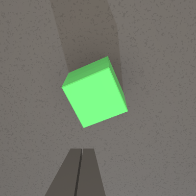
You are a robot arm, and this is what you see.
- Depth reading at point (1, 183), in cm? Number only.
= 29.6
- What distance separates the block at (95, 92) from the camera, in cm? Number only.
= 19.0
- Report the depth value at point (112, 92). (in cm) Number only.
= 19.0
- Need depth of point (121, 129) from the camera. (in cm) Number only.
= 25.8
